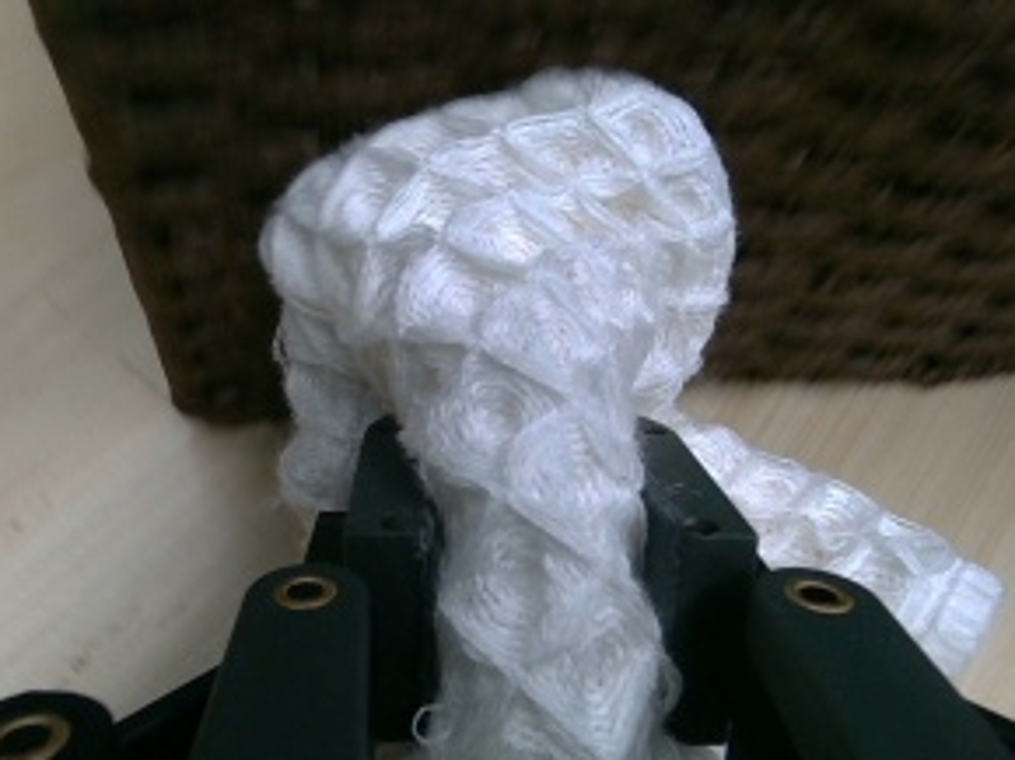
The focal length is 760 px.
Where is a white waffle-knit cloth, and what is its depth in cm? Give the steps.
Location: (495, 250)
Edges: (333, 156), (678, 691)
Size in pixels = √((678 − 333)² + (691 − 156)²) = 637 px
True size ≈ 7.0 cm
Distance from the camera = focal length × true size ÷ size in pixels = 760 × 7.0 ÷ 637 = 8.4 cm
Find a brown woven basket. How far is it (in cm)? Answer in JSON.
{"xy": [957, 134], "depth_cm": 12.5}
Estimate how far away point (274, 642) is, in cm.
6.3
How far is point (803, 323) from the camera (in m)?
0.17
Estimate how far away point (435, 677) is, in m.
0.08
